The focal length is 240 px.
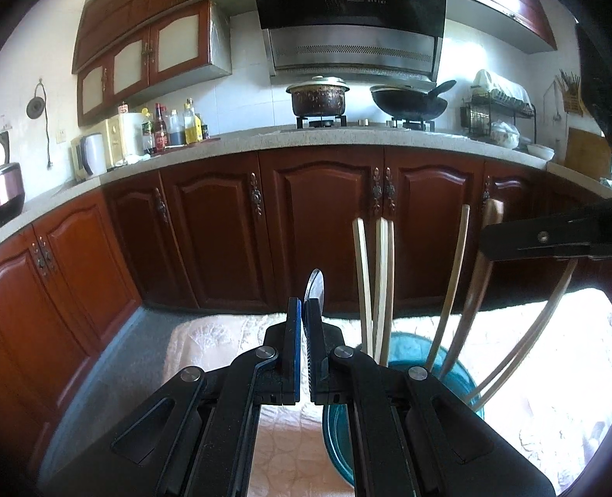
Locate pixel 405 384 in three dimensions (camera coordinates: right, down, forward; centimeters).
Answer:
(3.2, 4.3, 6.2)

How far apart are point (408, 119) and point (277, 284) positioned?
0.863m

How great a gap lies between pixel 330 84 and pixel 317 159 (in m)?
0.328

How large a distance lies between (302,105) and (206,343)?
84.9 cm

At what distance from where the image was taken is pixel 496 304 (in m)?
0.921

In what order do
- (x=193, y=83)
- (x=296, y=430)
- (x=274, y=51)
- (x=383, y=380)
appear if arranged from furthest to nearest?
(x=193, y=83) > (x=274, y=51) > (x=296, y=430) > (x=383, y=380)

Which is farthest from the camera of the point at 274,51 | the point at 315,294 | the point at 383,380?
the point at 274,51

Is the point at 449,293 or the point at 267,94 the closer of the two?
the point at 449,293

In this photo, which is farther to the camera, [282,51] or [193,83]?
[193,83]

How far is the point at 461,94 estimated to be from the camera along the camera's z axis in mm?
924

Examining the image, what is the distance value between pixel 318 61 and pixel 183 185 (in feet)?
2.848

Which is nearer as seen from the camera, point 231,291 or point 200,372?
point 200,372

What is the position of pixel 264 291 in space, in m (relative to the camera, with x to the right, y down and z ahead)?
(-0.166, 0.175, 0.951)

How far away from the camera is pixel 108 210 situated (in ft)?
2.664

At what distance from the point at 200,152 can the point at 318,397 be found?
0.807 metres

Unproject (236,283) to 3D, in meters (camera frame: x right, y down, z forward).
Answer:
(-0.281, 0.141, 0.942)

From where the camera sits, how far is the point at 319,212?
78.0 cm

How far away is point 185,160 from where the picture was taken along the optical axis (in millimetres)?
706

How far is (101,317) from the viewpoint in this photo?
760 millimetres

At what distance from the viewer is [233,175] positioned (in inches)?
29.00

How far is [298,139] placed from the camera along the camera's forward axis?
65.9 cm

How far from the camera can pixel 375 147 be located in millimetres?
665

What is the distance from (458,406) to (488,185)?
0.923 m
